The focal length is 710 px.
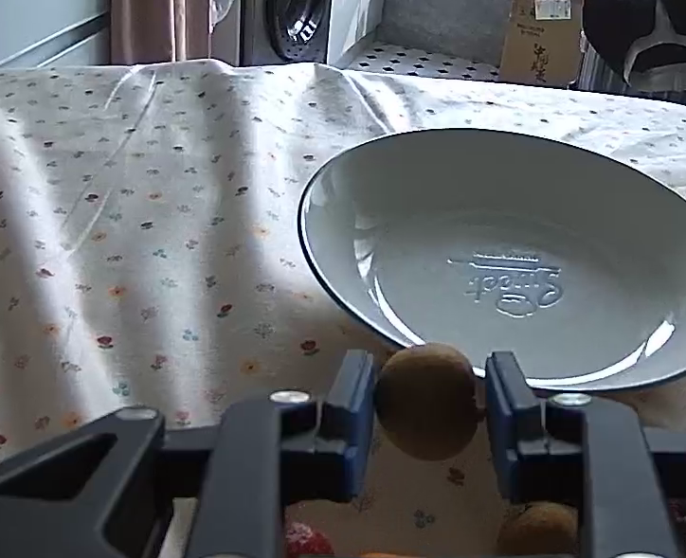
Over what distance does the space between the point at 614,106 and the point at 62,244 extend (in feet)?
1.492

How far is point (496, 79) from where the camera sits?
2.586 metres

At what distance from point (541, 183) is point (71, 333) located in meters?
0.259

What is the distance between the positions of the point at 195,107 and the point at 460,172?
0.210 metres

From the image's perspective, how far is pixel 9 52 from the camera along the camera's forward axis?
0.954m

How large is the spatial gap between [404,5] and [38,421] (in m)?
2.863

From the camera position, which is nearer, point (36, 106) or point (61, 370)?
point (61, 370)

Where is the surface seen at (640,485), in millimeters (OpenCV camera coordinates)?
(34, 25, 74)

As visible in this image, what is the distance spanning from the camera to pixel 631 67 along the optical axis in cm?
119.7

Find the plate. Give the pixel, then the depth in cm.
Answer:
(347, 175), 35.1 cm

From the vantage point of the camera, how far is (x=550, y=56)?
2418mm

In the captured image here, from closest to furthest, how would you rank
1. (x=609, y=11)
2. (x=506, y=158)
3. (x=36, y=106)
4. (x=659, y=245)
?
(x=659, y=245)
(x=506, y=158)
(x=36, y=106)
(x=609, y=11)

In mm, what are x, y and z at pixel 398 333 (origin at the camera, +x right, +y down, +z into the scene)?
(21, 21, 268)

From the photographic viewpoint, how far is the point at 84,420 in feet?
0.797

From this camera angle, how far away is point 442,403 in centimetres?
13.6

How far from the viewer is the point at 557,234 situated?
37.0 centimetres

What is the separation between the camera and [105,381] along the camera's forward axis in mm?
270

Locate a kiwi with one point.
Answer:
(424, 400)

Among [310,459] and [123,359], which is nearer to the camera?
[310,459]
